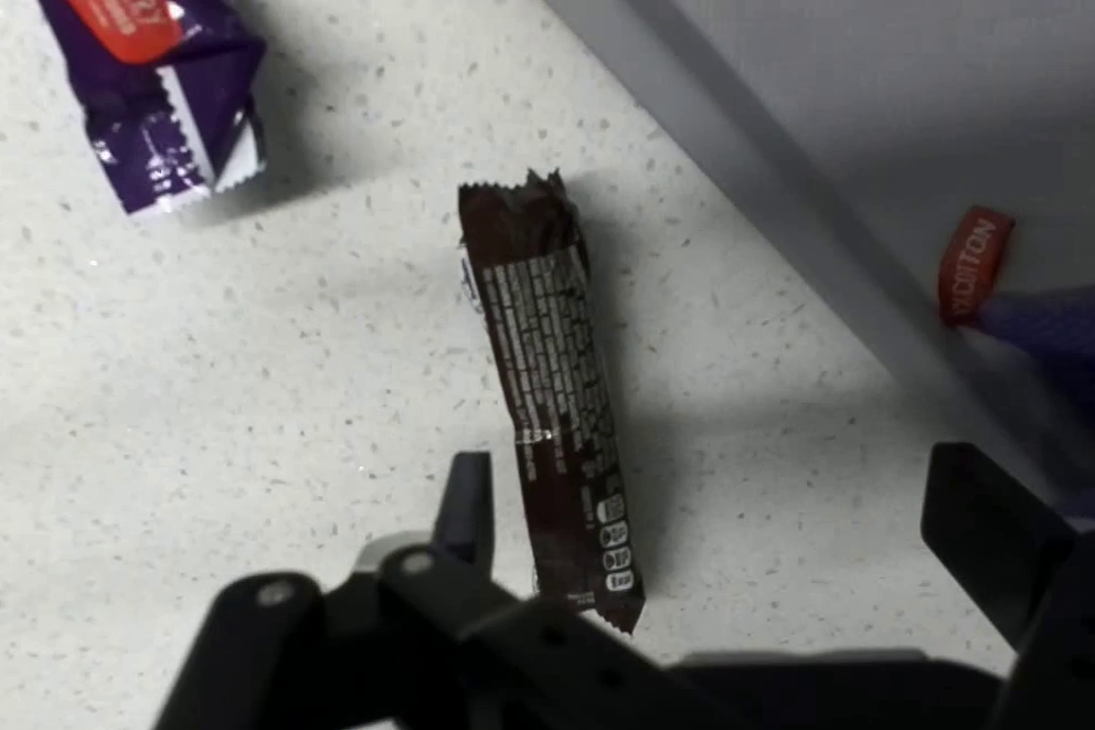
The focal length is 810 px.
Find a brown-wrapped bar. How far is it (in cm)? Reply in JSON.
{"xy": [556, 409], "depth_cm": 20.1}
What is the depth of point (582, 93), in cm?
19.6
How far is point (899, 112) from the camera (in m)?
0.20
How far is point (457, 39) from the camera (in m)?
0.19
